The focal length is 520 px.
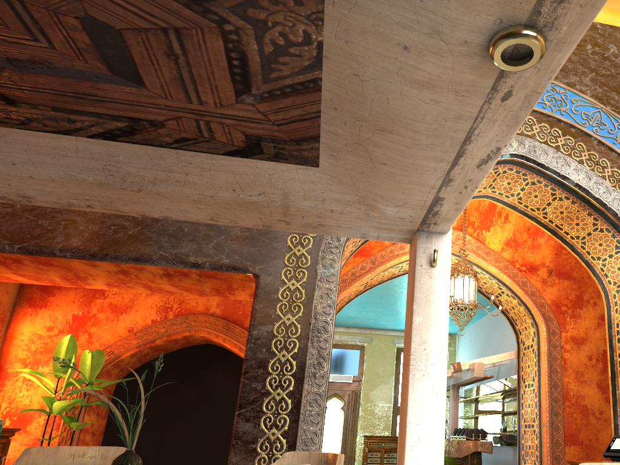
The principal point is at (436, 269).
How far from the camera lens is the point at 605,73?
6.67m

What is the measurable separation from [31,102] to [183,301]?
6107 mm

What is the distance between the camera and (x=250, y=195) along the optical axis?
2.75 metres

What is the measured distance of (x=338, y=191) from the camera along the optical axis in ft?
9.06

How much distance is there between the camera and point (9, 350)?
708cm

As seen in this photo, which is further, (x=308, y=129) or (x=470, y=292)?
(x=470, y=292)

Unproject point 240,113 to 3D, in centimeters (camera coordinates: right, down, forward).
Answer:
(-83, -66, 218)

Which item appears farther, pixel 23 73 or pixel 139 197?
pixel 139 197

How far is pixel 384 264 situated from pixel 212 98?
6.48m

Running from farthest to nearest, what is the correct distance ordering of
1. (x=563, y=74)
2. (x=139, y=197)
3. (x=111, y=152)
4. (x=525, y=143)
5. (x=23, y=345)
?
(x=23, y=345)
(x=563, y=74)
(x=525, y=143)
(x=139, y=197)
(x=111, y=152)

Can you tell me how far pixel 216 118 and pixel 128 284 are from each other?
13.1 ft

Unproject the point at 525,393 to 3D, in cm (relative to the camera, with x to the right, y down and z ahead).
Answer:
(168, 223, 925)

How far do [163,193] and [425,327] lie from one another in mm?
1590

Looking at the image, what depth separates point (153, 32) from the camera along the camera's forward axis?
1.75m

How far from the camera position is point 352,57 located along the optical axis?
180 centimetres

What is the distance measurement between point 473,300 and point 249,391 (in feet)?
12.3

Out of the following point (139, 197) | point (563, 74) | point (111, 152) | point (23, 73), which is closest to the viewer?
point (23, 73)

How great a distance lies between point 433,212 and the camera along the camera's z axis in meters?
2.85

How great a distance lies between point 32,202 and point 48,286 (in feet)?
18.5

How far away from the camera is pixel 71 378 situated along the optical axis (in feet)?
22.2

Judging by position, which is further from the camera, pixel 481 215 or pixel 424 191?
pixel 481 215

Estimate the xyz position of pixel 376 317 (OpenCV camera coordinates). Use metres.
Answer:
(-1.61, 1.36, 14.54)

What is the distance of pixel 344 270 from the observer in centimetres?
844
